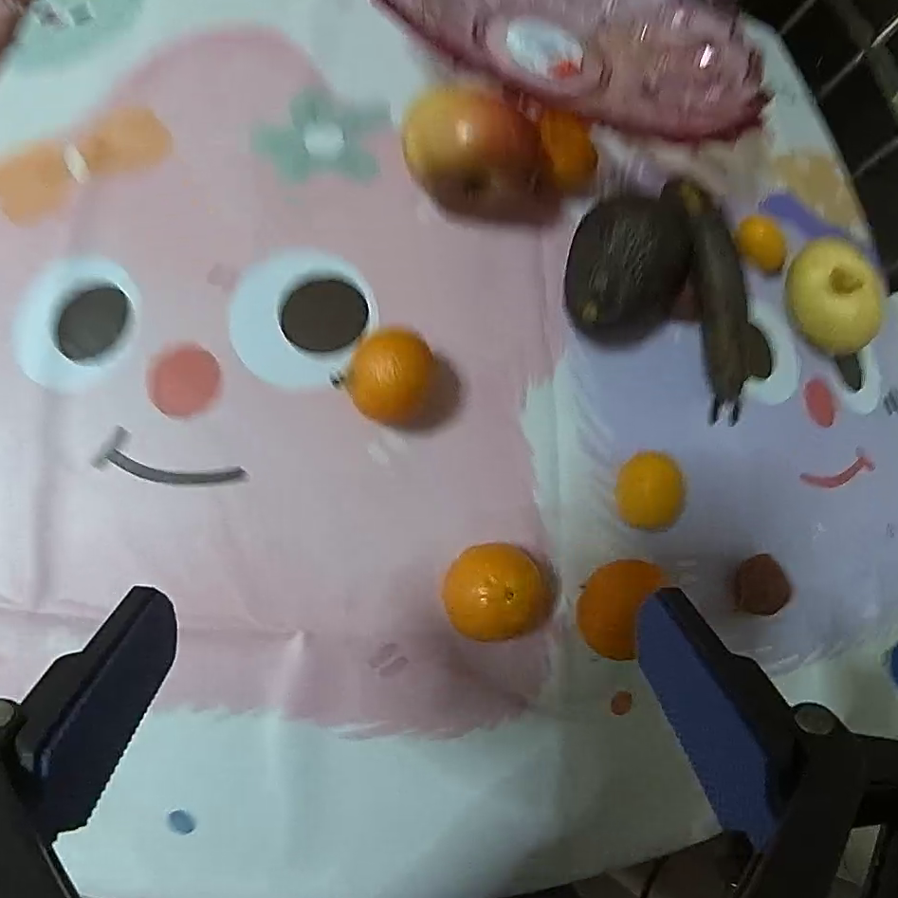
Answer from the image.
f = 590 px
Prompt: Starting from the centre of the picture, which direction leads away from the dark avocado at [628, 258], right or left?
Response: left

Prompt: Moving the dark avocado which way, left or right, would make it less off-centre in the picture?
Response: left

